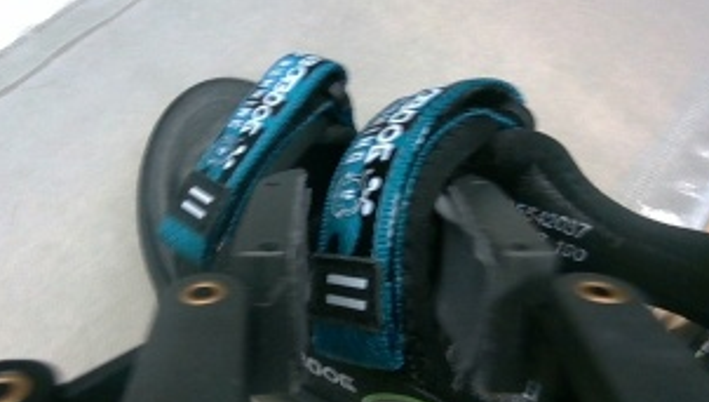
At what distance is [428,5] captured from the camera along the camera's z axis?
8.87 inches

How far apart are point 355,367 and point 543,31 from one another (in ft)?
0.595

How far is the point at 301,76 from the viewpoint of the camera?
0.418 feet

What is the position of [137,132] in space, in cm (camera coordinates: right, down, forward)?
(-8.1, -2.5, 18.8)

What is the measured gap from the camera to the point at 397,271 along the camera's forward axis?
0.307ft

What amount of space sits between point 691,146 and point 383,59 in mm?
122

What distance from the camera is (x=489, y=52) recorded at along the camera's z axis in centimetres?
21.7

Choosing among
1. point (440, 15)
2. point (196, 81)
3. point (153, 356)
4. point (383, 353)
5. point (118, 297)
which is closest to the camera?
point (153, 356)

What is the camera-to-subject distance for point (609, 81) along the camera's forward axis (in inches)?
8.38

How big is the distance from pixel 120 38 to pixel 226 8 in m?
0.045

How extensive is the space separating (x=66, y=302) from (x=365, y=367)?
11.4 cm

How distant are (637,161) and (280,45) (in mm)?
146

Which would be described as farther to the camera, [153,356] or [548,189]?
[548,189]

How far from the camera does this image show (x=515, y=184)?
0.117 metres

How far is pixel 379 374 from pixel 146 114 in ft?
0.467

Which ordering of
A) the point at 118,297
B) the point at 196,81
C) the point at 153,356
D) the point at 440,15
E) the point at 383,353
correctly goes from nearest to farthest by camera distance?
1. the point at 153,356
2. the point at 383,353
3. the point at 118,297
4. the point at 196,81
5. the point at 440,15

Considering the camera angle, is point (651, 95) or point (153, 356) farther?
point (651, 95)

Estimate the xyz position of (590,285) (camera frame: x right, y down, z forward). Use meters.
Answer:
(0.035, 0.012, 0.075)

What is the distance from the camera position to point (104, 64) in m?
0.200

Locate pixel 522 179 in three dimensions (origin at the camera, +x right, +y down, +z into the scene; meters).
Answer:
(0.037, -0.005, 0.116)

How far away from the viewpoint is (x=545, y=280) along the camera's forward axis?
0.255ft

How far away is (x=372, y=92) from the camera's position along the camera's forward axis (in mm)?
204
